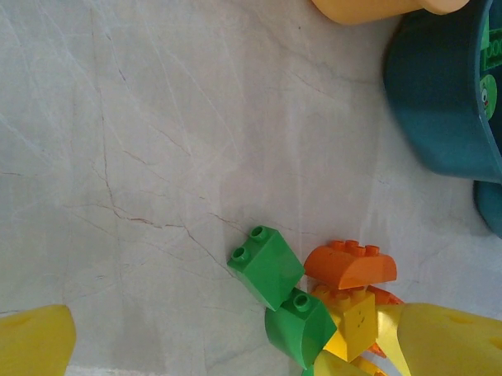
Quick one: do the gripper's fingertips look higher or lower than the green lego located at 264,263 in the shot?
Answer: Lower
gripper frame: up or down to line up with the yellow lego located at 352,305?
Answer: Down
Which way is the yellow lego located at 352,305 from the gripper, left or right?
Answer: Right
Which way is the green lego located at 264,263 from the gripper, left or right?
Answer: Right
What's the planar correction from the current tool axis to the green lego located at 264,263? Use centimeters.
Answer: Right by 2 cm; down by 4 cm
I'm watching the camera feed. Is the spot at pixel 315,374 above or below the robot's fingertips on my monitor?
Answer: Below
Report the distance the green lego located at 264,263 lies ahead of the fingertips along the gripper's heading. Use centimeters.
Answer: About 8 cm
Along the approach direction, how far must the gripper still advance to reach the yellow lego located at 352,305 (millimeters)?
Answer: About 85 mm
